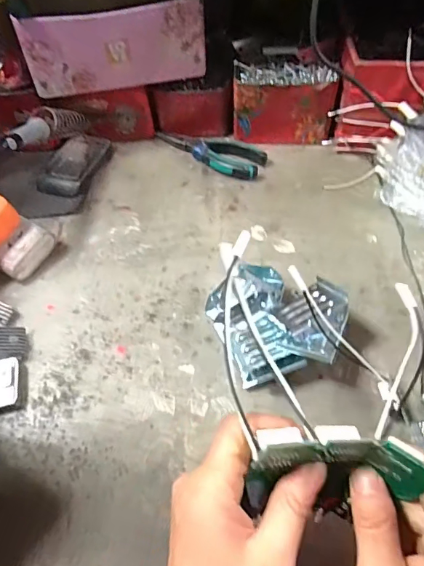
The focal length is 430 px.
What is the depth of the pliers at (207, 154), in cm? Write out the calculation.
Opposite edges: (157, 134), (264, 166)
Actual size parallel to the image plane ≈ 14.9 cm
Size in the image = √((264 − 157)² + (166 − 134)²) = 112 px
Distance = focal length × actual size / size in the image = 430 × 14.9 / 112 = 57.2 cm
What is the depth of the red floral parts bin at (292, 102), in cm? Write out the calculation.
Opposite edges: (233, 102), (335, 102)
Actual size parallel to the image plane ≈ 13.4 cm
Size in the image = 335 − 233 = 102 px
Distance = focal length × actual size / size in the image = 430 × 13.4 / 102 = 56.5 cm
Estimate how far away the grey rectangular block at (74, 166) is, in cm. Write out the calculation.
Opposite edges: (96, 137), (53, 195)
Actual size parallel to the image plane ≈ 9.6 cm
Size in the image = √((96 − 53)² + (195 − 137)²) = 72 px
Distance = focal length × actual size / size in the image = 430 × 9.6 / 72 = 57.3 cm
